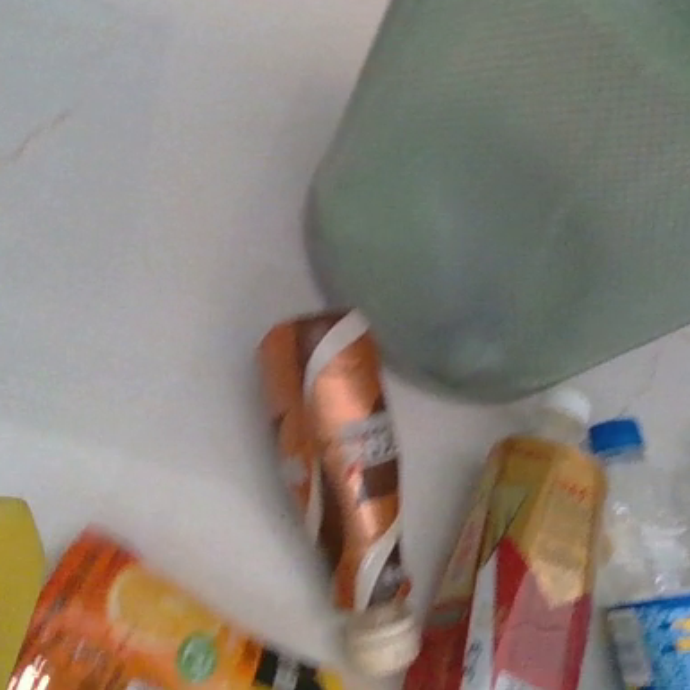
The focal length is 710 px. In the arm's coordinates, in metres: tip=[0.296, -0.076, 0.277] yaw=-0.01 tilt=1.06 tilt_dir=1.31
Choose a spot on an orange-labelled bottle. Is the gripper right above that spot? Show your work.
Orange-labelled bottle: at (135, 649)
Spot straight below the gripper: (163, 641)
Error right in the picture: about -0.010 m
Error up in the picture: about -0.003 m
Picture right, in the arm's axes = (cos(yaw), sin(yaw)) = (cos(-0.01), sin(-0.01)) = (1.000, -0.010)
Picture up, in the arm's axes = (-sin(yaw), cos(yaw)) = (0.010, 1.000)
Move = error right * picture right + error up * picture up = -0.010 * (1.000, -0.010) + (-0.003) * (0.010, 1.000) = (-0.010, -0.003) m
Goal = tip + move = (0.296, -0.076) + (-0.010, -0.003) = (0.286, -0.079) m
Distance to move = sqrt((-0.010)^2 + (-0.003)^2) = 0.010 m
Lined up (within 0.02 m)? 0.010 < 0.02, so yes
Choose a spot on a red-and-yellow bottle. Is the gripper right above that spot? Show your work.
Red-and-yellow bottle: at (515, 592)
Spot straight below the gripper: (163, 641)
Error right in the picture: about 0.148 m
Error up in the picture: about 0.023 m
Picture right, in the arm's axes = (cos(yaw), sin(yaw)) = (cos(-0.01), sin(-0.01)) = (1.000, -0.010)
Picture up, in the arm's axes = (-sin(yaw), cos(yaw)) = (0.010, 1.000)
Move = error right * picture right + error up * picture up = 0.148 * (1.000, -0.010) + 0.023 * (0.010, 1.000) = (0.148, 0.022) m
Goal = tip + move = (0.296, -0.076) + (0.148, 0.022) = (0.444, -0.054) m
Distance to move = sqrt(0.148^2 + 0.022^2) = 0.150 m
Lined up (within 0.02 m)? 0.150 >= 0.02, so no
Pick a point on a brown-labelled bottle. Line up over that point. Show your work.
Brown-labelled bottle: at (341, 459)
Spot straight below the gripper: (163, 641)
Error right in the picture: about 0.068 m
Error up in the picture: about 0.077 m
Picture right, in the arm's axes = (cos(yaw), sin(yaw)) = (cos(-0.01), sin(-0.01)) = (1.000, -0.010)
Picture up, in the arm's axes = (-sin(yaw), cos(yaw)) = (0.010, 1.000)
Move = error right * picture right + error up * picture up = 0.068 * (1.000, -0.010) + 0.077 * (0.010, 1.000) = (0.069, 0.076) m
Goal = tip + move = (0.296, -0.076) + (0.069, 0.076) = (0.365, 0.000) m
Distance to move = sqrt(0.069^2 + 0.076^2) = 0.103 m
Lined up to begin with (within 0.02 m)? 0.103 >= 0.02, so no
